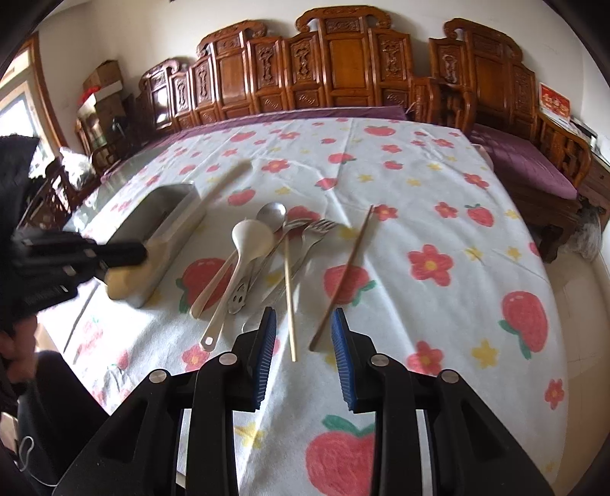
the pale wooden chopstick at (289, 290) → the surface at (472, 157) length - 19.1 in
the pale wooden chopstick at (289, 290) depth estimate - 9.2 in
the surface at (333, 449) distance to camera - 5.3 in
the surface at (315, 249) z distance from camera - 10.7 in
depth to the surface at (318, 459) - 5.1 in
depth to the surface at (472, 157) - 15.1 in
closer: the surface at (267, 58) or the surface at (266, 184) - the surface at (266, 184)
